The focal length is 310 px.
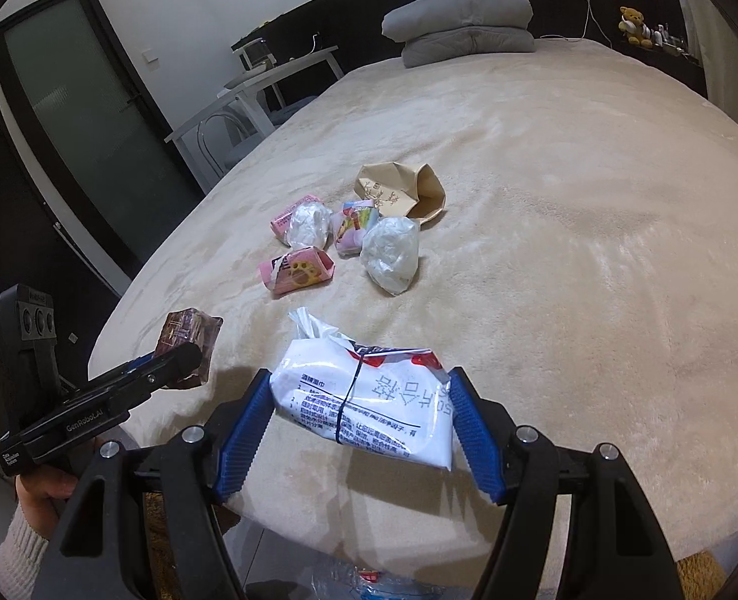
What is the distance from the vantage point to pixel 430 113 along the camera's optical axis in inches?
19.60

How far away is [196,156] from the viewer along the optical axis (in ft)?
4.024

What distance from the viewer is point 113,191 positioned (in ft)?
3.207

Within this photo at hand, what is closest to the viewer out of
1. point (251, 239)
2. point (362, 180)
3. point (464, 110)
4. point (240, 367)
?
point (240, 367)

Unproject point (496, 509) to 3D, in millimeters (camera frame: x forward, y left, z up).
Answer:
(133, -73, -118)

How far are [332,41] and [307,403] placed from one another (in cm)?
204.2

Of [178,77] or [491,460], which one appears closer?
[491,460]

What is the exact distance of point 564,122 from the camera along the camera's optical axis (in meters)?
0.327

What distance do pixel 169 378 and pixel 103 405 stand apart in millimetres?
52

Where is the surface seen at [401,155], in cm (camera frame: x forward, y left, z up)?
(37.8, -4.4, 19.3)

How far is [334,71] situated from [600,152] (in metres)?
1.809

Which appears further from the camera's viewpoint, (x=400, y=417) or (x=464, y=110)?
(x=464, y=110)

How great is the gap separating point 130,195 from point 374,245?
1480 millimetres

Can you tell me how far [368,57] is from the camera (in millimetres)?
1413

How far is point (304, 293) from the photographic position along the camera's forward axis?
0.280 meters

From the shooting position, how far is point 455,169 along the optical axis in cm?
32.3

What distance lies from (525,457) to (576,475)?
0.017 metres

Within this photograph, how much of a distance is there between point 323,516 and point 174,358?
0.145 m

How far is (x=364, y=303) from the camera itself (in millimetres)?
246

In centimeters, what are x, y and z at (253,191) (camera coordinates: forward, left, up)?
(52.2, 21.6, 20.3)

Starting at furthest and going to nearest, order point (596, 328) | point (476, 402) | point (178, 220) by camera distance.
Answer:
1. point (178, 220)
2. point (596, 328)
3. point (476, 402)

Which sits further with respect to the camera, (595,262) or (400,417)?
(595,262)

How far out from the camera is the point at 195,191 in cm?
139.5
